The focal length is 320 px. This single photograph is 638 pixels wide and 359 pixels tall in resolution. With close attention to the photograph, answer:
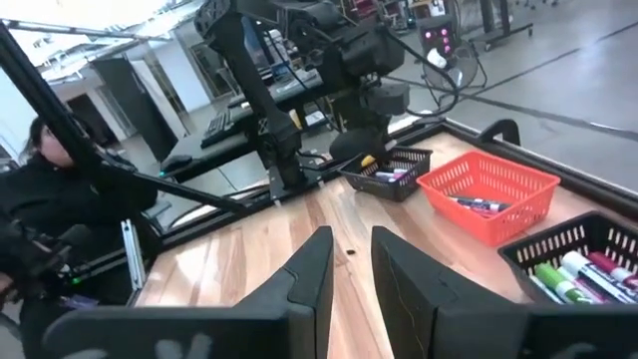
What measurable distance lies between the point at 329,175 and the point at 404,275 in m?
0.66

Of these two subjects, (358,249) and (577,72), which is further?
(577,72)

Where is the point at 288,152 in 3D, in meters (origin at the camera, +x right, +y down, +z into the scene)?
(-0.067, -0.064, 0.711)

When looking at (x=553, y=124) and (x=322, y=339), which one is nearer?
(x=322, y=339)

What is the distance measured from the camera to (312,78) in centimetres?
117.9

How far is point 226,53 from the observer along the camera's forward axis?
2.020 ft

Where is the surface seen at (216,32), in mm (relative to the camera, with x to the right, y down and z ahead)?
(-189, -274, 593)

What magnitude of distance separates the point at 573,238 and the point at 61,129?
0.81m

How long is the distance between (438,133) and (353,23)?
15.19 inches

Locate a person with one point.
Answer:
[60,199]

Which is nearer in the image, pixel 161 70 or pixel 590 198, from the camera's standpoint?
pixel 590 198

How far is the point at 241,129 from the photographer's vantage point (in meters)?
1.18

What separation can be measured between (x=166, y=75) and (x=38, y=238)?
3863 millimetres

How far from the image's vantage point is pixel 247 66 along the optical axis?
2.088 feet

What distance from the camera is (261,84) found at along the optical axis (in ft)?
2.17

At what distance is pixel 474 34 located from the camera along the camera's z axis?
13.589ft

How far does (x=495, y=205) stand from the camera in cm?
44.5

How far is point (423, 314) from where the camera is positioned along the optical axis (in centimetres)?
6.5
